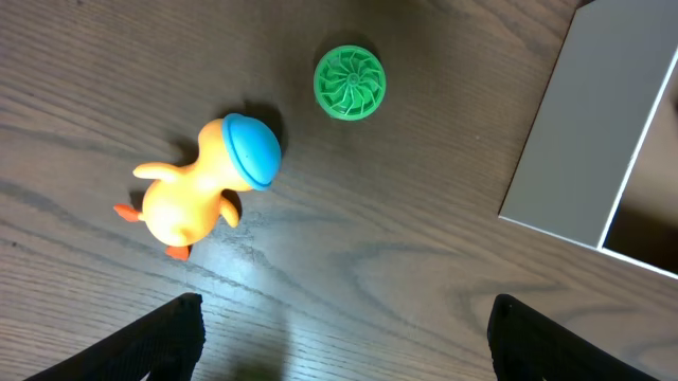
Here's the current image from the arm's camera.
The horizontal direction the little green ridged wheel must move in the image to reach the orange duck toy is left.
In this shot, the vertical image direction of the little green ridged wheel with respect to the orange duck toy is up.
The vertical direction in the picture that takes the little green ridged wheel to the blue cap at [250, 141] is down.
